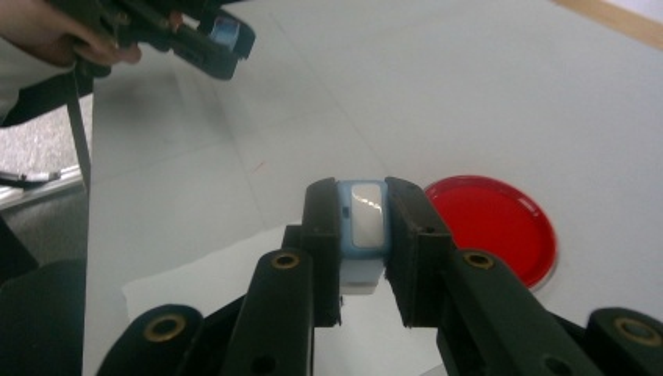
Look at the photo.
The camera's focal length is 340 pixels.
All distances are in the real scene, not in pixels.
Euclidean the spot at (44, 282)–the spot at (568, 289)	37.9 cm
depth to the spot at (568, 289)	17.8 cm
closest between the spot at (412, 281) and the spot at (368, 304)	the spot at (412, 281)
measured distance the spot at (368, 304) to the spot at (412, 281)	11.1 cm
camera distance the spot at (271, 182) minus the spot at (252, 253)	3.4 cm
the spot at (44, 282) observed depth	28.0 cm
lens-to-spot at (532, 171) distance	23.0 cm
